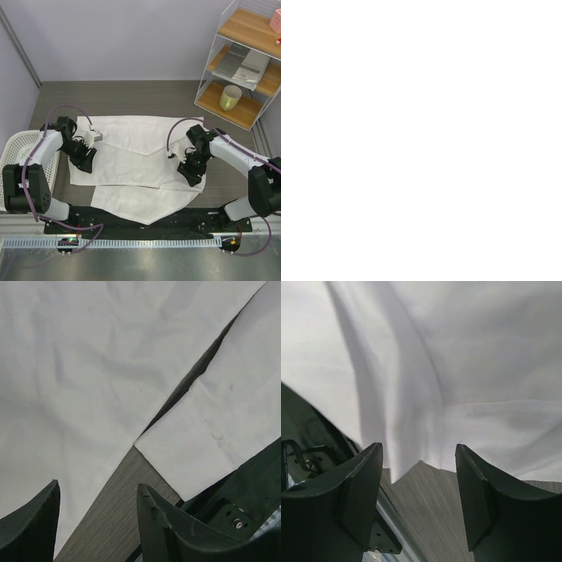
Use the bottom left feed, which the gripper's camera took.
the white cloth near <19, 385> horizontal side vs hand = Left
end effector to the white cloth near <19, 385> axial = 6 centimeters
